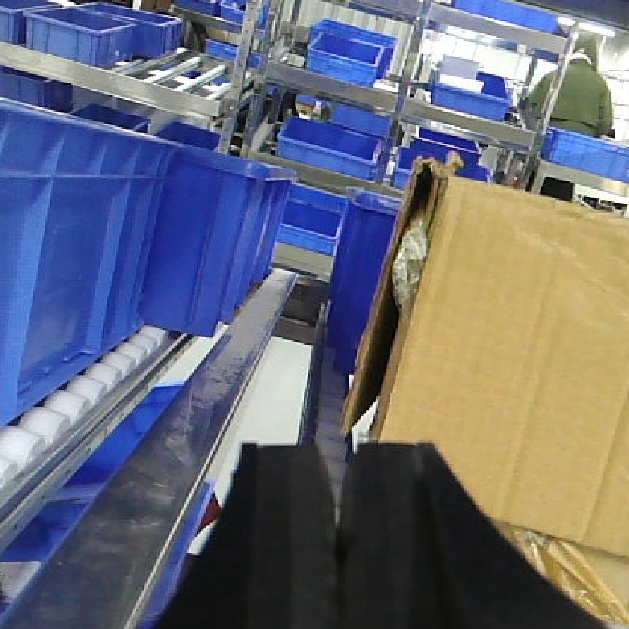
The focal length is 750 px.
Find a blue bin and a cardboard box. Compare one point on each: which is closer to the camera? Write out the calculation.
Blue bin: pixel (372, 212), depth: about 65.2 cm
Cardboard box: pixel (611, 372), depth: about 34.8 cm
Depths: 34.8 < 65.2
Closer to the camera: cardboard box
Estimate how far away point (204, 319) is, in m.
0.68
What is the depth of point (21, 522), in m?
0.38
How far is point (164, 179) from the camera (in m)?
0.60
